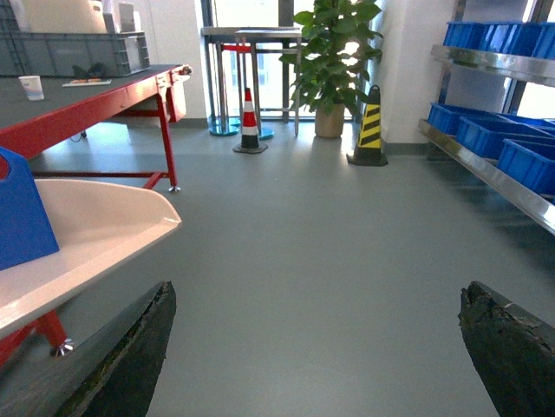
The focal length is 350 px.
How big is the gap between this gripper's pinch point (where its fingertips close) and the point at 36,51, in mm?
2394

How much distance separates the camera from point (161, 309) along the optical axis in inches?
3.48

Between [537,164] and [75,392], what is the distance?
198.0 cm

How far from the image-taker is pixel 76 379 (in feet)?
0.210

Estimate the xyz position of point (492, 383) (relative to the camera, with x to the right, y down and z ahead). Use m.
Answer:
(0.050, 0.041, 0.083)

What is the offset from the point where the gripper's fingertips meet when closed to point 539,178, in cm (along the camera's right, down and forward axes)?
(115.9, -18.9, 147.2)

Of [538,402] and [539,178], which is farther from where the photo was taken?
[539,178]

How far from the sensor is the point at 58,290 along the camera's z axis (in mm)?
213

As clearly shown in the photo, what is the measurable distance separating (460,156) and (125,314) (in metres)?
2.418

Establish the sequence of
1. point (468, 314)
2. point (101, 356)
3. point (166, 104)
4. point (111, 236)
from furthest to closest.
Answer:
point (166, 104), point (111, 236), point (468, 314), point (101, 356)

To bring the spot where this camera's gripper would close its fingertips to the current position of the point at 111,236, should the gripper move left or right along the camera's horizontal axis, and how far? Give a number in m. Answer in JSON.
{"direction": "left", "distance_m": 0.155}

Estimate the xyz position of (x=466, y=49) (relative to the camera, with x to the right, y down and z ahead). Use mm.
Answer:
(1112, -1005, 2104)

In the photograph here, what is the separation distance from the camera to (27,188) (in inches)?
10.09

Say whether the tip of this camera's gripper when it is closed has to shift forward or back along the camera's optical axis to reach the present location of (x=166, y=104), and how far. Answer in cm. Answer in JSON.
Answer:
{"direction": "forward", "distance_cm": 209.6}

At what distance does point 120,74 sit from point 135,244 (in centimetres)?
196.1

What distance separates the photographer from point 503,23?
71.63 inches

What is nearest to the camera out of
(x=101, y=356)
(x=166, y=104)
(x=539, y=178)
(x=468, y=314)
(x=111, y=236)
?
(x=101, y=356)

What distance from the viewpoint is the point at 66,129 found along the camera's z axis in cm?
122.8

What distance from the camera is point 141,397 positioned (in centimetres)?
8.2

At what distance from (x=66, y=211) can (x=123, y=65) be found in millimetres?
1924

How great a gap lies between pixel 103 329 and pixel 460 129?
253.1 centimetres

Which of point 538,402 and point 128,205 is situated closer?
point 538,402

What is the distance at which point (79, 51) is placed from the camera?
1.842 m

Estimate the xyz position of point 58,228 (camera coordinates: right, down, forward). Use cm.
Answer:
(-19.0, 1.2, 29.3)

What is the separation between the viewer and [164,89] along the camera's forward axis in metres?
2.098

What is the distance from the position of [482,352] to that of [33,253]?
0.979 ft
